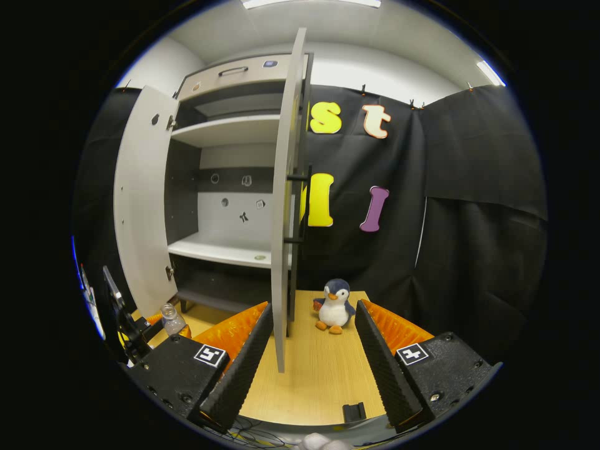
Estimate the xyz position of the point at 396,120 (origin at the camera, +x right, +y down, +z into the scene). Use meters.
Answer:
(0.588, -0.775, 0.874)

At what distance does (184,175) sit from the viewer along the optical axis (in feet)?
2.09

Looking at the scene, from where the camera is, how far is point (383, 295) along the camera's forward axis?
1.12m

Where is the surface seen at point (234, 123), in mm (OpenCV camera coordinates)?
(-181, -317, 412)

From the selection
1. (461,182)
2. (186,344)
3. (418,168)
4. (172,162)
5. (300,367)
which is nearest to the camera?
(186,344)

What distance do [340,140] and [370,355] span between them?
1.07 meters

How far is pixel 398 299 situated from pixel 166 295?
139.8 centimetres

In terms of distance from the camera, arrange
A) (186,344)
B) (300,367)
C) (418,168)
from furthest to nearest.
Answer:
(418,168) → (300,367) → (186,344)

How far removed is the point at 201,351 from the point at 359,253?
42.93 inches

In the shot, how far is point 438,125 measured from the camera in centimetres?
72.1

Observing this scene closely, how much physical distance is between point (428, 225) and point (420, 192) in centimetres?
23.8

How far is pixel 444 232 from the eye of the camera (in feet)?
2.74

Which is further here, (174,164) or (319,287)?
(319,287)

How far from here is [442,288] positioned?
30.93 inches

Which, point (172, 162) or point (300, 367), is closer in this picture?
point (300, 367)

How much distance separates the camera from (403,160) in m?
0.95

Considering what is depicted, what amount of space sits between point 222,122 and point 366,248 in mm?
1013

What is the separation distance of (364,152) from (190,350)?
1.10 meters

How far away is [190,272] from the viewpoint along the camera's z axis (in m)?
0.73

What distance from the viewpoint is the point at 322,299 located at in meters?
0.69

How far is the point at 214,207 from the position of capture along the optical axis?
0.77 m

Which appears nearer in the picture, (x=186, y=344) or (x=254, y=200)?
(x=186, y=344)

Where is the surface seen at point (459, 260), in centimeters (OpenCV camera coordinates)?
(84.2, 18.8, 69.6)
